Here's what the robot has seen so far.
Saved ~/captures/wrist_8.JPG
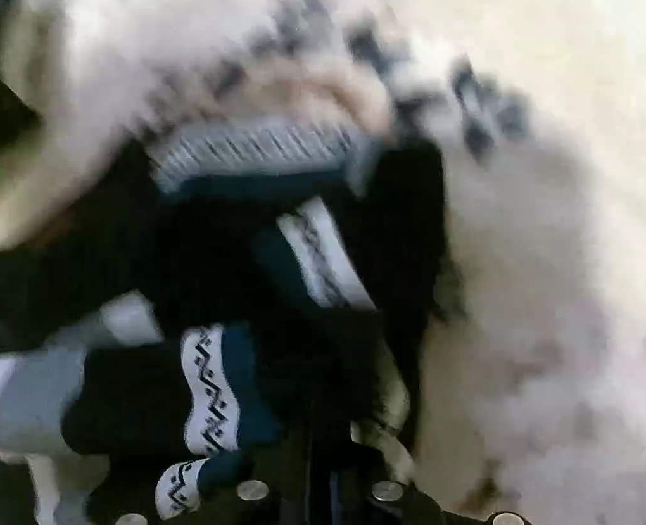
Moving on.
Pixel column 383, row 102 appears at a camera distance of 17.5 cm.
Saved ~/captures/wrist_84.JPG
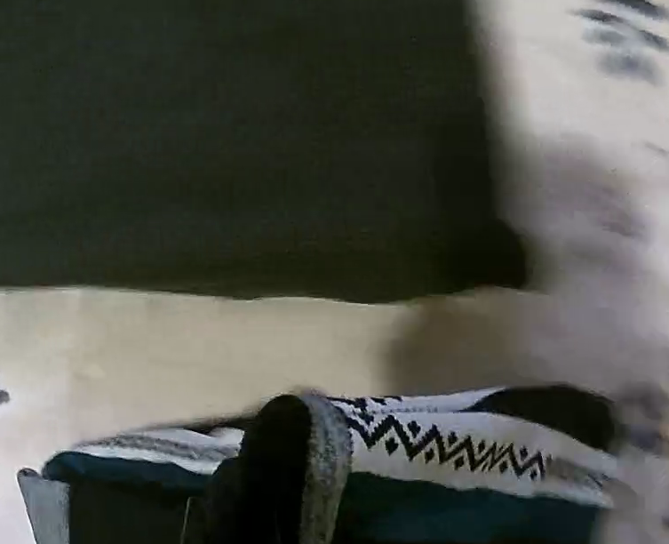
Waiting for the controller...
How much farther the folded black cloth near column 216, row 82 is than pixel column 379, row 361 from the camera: 2.8 cm.
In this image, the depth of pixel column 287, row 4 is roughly 20.8 cm.
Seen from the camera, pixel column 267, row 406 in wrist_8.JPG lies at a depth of 11.4 cm.
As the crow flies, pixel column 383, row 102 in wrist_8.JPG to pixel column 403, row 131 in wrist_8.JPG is 1.7 cm.
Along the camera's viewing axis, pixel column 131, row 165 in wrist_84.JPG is 20.4 cm out.
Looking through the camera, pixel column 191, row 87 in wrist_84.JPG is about 20.7 cm away.
